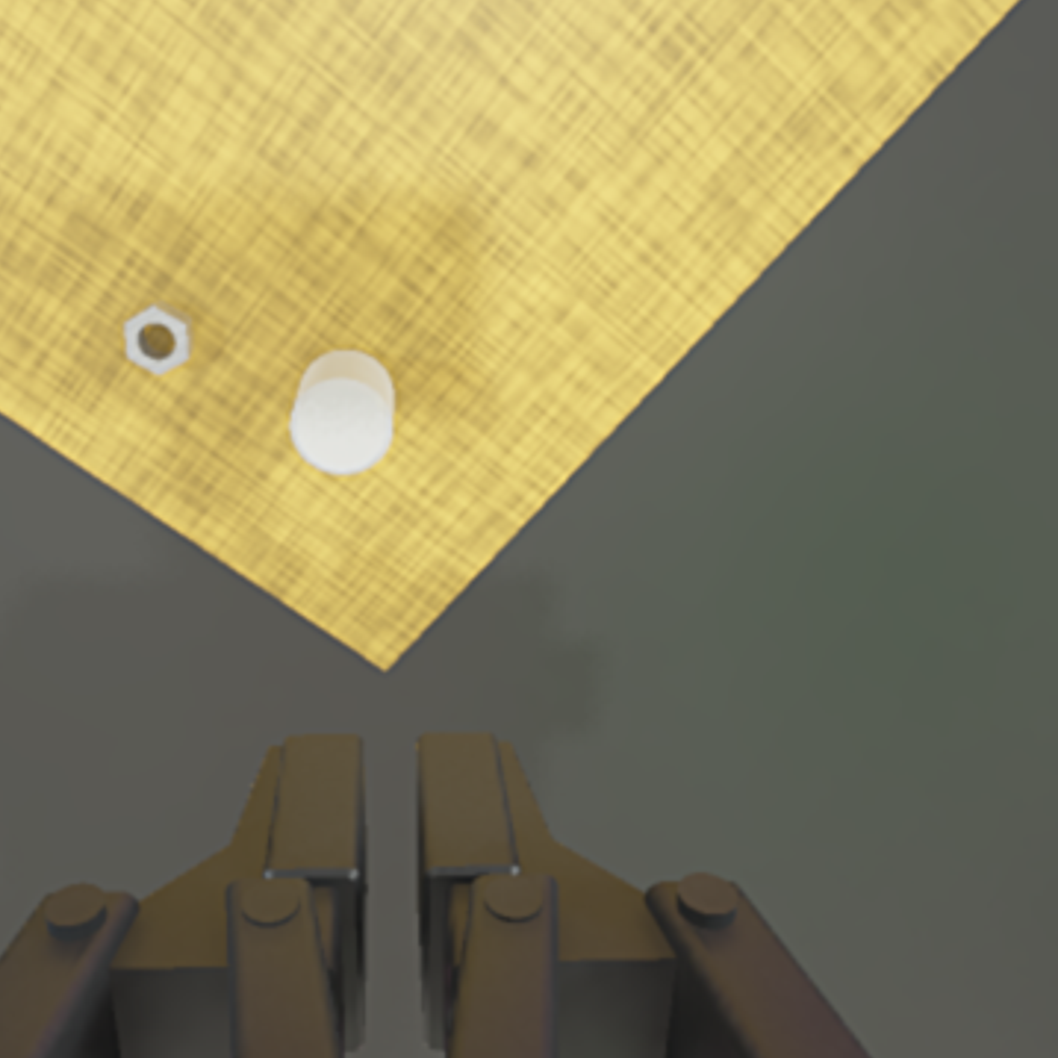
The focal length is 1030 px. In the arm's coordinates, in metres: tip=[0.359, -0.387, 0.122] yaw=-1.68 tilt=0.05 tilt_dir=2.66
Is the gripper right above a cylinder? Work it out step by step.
Cylinder: pixel (343, 414)
Going straight down, the gripper lands at: (396, 398)
Gap right in the picture ~ -0.010 m
Gap up in the picture ~ 0.004 m
Picture right, in the arm's axes = (cos(yaw), sin(yaw)) = (cos(-1.68), sin(-1.68)) = (-0.109, -0.994)
Picture up, in the arm's axes = (-sin(yaw), cos(yaw)) = (0.994, -0.109)
Move = gap right * picture right + gap up * picture up = -0.010 * (-0.109, -0.994) + 0.004 * (0.994, -0.109) = (0.005, 0.010) m
Target = tip + move = (0.359, -0.387) + (0.005, 0.010) = (0.364, -0.377) m
Length of the move = sqrt(0.005**2 + 0.010**2) = 0.011 m
Lined up (within 0.02 m)? 0.011 < 0.02, so yes
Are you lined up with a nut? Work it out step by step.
Nut: pixel (151, 355)
Going straight down, the gripper lands at: (396, 398)
Gap right in the picture ~ -0.053 m
Gap up in the picture ~ 0.011 m
Picture right, in the arm's axes = (cos(yaw), sin(yaw)) = (cos(-1.68), sin(-1.68)) = (-0.109, -0.994)
Picture up, in the arm's axes = (-sin(yaw), cos(yaw)) = (0.994, -0.109)
Move = gap right * picture right + gap up * picture up = -0.053 * (-0.109, -0.994) + 0.011 * (0.994, -0.109) = (0.017, 0.051) m
Target = tip + move = (0.359, -0.387) + (0.017, 0.051) = (0.376, -0.336) m
Length of the move = sqrt(0.017**2 + 0.051**2) = 0.054 m
Lined up (within 0.02 m)? 0.054 >= 0.02, so no
